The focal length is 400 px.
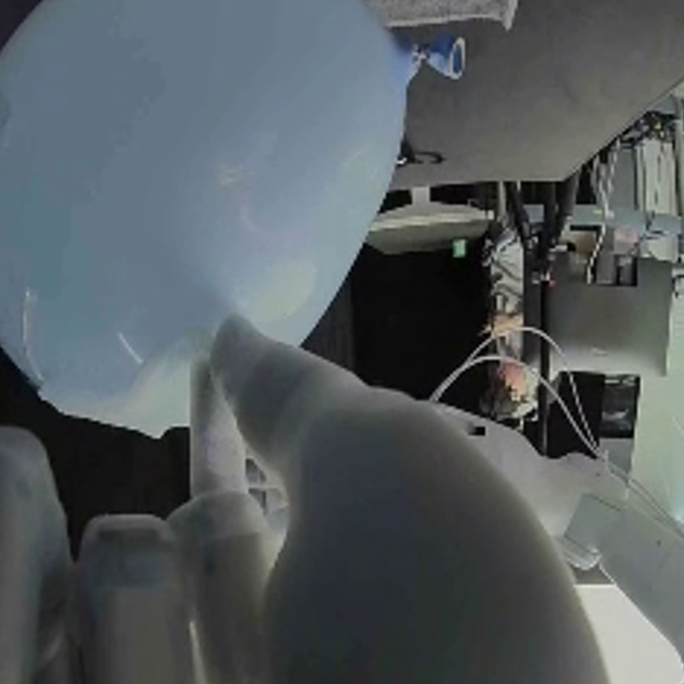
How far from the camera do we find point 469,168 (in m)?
0.568

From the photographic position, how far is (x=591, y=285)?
131.3 centimetres

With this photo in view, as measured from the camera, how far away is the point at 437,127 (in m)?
0.428

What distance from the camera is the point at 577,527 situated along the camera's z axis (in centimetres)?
43.8

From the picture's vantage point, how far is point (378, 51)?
0.136 m

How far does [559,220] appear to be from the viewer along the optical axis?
0.712m

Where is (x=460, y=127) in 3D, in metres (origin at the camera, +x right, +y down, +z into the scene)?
(0.132, -0.196, 0.427)

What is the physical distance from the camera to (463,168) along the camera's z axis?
569mm

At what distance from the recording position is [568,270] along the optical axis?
4.425 ft

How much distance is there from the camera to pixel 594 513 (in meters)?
0.434
